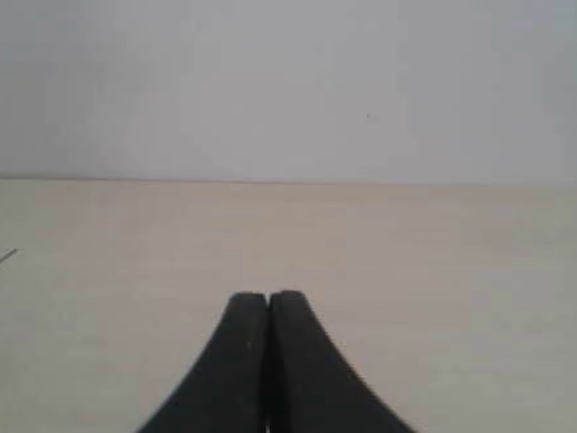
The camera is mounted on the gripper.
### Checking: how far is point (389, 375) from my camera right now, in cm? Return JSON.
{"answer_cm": 43.2}

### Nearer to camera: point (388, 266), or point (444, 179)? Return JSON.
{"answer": "point (388, 266)"}

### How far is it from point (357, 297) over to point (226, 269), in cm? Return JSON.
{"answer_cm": 11.0}

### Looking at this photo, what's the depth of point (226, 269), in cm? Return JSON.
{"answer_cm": 53.3}

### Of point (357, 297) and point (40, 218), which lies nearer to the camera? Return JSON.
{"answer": "point (357, 297)"}

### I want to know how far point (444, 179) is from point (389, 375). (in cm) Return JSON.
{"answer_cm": 32.9}

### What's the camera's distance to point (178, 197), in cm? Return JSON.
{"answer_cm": 64.2}

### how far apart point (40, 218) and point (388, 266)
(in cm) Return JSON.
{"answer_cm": 32.0}

